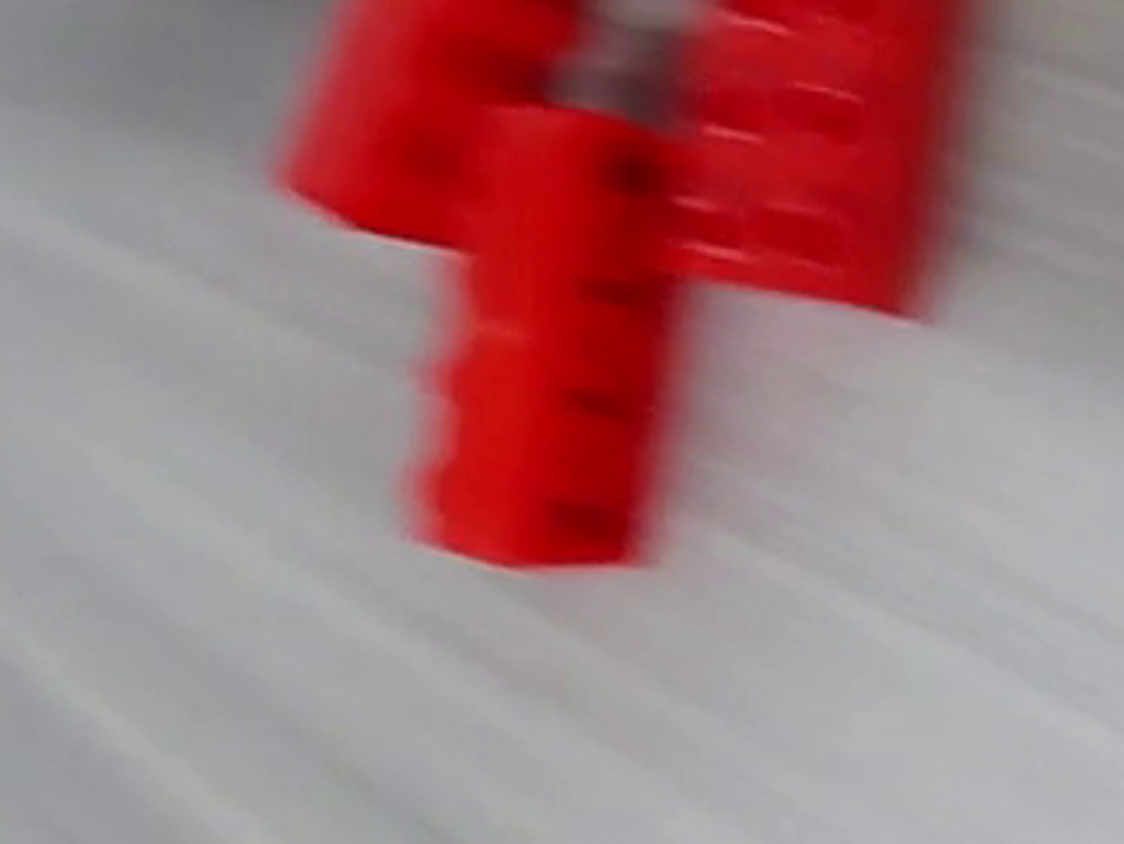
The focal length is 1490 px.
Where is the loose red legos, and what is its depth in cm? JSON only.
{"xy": [593, 152], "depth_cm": 19.2}
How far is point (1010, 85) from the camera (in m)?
0.182
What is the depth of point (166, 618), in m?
0.300
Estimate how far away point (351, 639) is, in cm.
26.6
